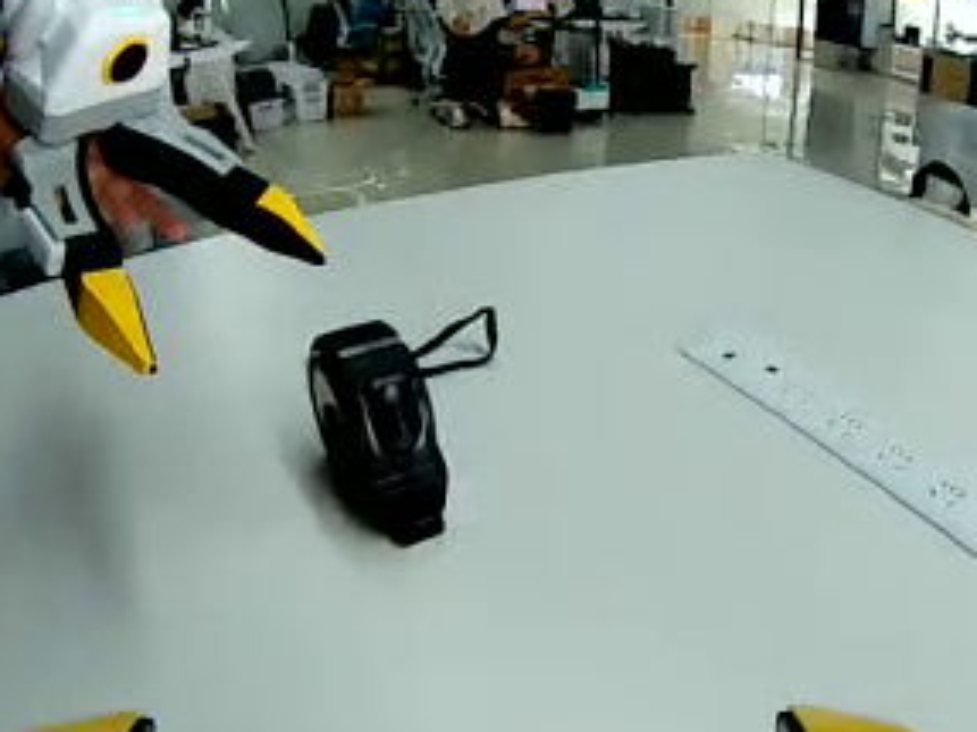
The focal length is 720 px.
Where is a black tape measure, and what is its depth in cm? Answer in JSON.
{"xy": [365, 372], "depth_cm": 32.7}
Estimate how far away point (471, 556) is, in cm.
33.2
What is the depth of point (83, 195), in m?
0.300
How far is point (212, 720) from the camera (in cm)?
25.0
